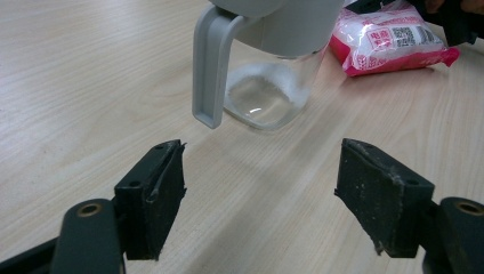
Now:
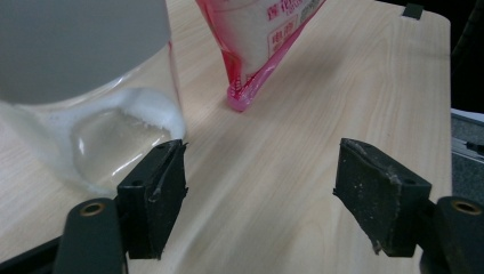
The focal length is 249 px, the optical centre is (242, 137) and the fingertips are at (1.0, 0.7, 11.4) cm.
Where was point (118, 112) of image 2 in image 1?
[259, 78]
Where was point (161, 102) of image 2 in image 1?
[287, 73]
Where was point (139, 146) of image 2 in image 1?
[271, 102]
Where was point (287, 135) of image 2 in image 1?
[372, 112]
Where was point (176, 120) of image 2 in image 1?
[293, 88]
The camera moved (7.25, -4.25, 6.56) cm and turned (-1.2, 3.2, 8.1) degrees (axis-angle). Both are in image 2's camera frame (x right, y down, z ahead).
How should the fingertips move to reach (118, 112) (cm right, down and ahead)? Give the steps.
Same point in image 1: (259, 78)
Lens distortion: small
Without the rotation = (259, 78) rotated by (1.2, -3.2, -8.1) degrees = (236, 72)
Parallax in x = 236 - 118 = 118 px
Pixels from centre = 236 - 242 = -6 px
Depth = (focal length · move right - pixels from centre · move ahead) / parallax = (249 · 7.25 - (-6) · 6.56) / 118 = (1805.25 - (-39.36)) / 118 = 1844.61 / 118 = 15.6 cm
Right of the camera = (x - centre x) · depth / focal length = (118 - 242) · 15.6 / 249 = -7.8 cm
Down from the camera = (y - centre y) · depth / focal length = (112 - 137) · 15.6 / 249 = -1.6 cm
From the fingertips = (right, down, depth) - fingertips = (-7.8, -1.6, 15.6) - (1.0, 0.7, 11.4) = (-8.8, -2.3, 4.2) cm
Between the fingers? no
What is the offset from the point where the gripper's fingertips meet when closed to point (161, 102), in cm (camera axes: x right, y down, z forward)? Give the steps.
Same point in image 1: (287, 73)
Lens distortion: small
Without the rotation = (287, 73) rotated by (1.2, -3.2, -8.1) degrees = (263, 63)
Parallax in x = 263 - 161 = 102 px
Pixels from centre = 263 - 242 = 21 px
Depth = (focal length · move right - pixels from centre · move ahead) / parallax = (249 · 7.25 - 21 · 6.56) / 102 = (1805.25 - 137.76) / 102 = 1667.49 / 102 = 16.3 cm
Right of the camera = (x - centre x) · depth / focal length = (161 - 242) · 16.3 / 249 = -5.3 cm
Down from the camera = (y - centre y) · depth / focal length = (102 - 137) · 16.3 / 249 = -2.3 cm
From the fingertips = (right, down, depth) - fingertips = (-5.3, -2.3, 16.3) - (1.0, 0.7, 11.4) = (-6.3, -3.0, 4.9) cm
Between the fingers? no
